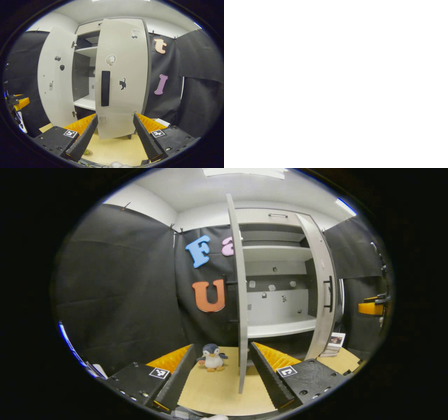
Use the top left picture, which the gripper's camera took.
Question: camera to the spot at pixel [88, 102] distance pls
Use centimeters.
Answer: Close to 55.7 cm.

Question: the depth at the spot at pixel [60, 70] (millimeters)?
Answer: Approximately 356 mm.

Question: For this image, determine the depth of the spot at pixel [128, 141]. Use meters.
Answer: It's 0.458 m away.

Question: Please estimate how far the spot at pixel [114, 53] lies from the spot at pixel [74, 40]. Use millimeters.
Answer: approx 356 mm

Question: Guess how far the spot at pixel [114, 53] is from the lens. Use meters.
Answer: The depth is 0.296 m.

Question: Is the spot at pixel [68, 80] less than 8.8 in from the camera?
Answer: No

